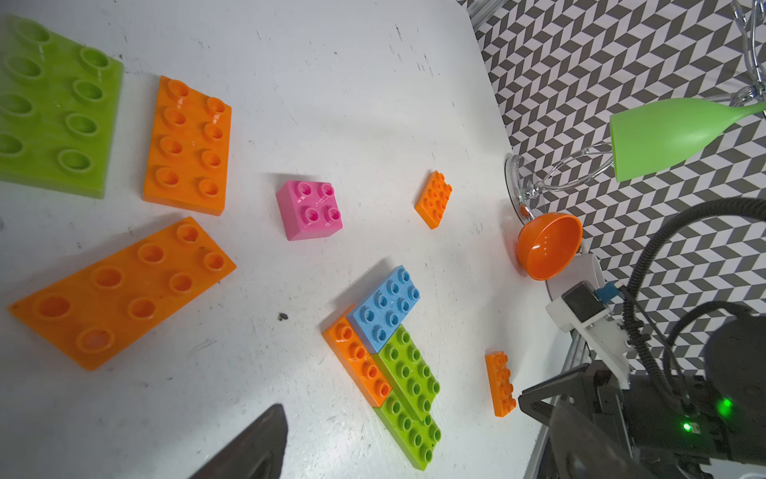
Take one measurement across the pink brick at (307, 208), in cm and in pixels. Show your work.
Real span ≈ 3.7 cm
Edge pixels: (281, 215), (336, 201)
Span in pixels = √((336 − 281)² + (215 − 201)²) = 57 px
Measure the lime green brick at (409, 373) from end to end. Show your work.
Real span ≈ 6.2 cm
Edge pixels: (388, 341), (431, 407)
Span in pixels = √((431 − 388)² + (407 − 341)²) = 79 px
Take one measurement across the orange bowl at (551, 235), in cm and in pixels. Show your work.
Real span ≈ 9.8 cm
Edge pixels: (535, 219), (566, 266)
Span in pixels = √((566 − 535)² + (266 − 219)²) = 56 px
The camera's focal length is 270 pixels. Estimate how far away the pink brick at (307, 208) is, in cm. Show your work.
Distance from the camera = focal length × real span ÷ span in pixels = 270 × 3.7 ÷ 57 = 17.5 cm
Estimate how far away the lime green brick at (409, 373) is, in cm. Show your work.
Distance from the camera = focal length × real span ÷ span in pixels = 270 × 6.2 ÷ 79 = 21.2 cm
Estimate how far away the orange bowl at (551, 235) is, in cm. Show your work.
Distance from the camera = focal length × real span ÷ span in pixels = 270 × 9.8 ÷ 56 = 47.2 cm
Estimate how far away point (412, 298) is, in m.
0.22
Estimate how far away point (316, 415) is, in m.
0.17
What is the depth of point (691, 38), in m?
0.45
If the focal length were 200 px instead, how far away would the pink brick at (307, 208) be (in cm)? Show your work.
Distance from the camera = focal length × real span ÷ span in pixels = 200 × 3.7 ÷ 57 = 13.0 cm
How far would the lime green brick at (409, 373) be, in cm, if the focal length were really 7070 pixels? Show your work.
Distance from the camera = focal length × real span ÷ span in pixels = 7070 × 6.2 ÷ 79 = 554.9 cm
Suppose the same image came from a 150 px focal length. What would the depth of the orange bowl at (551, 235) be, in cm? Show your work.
Distance from the camera = focal length × real span ÷ span in pixels = 150 × 9.8 ÷ 56 = 26.2 cm
